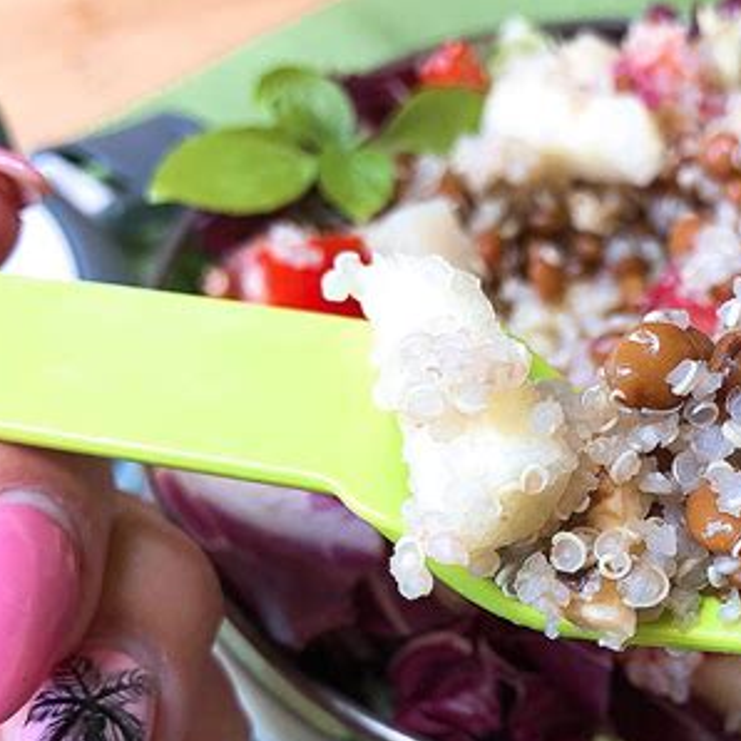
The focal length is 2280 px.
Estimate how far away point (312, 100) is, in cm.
32.7
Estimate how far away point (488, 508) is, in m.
0.21
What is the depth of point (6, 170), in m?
0.24
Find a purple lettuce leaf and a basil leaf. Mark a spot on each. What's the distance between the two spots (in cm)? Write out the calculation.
Purple lettuce leaf: at (297, 560), depth ≈ 28.3 cm
Basil leaf: at (234, 172), depth ≈ 31.9 cm
Offset across the image ≈ 5.5 cm
Depth offset = 31.9 − 28.3 = 3.6 cm
Straight-line distance = √(offset across the image² + depth offset²) = √(5.5² + 3.6²) = 6.6 cm
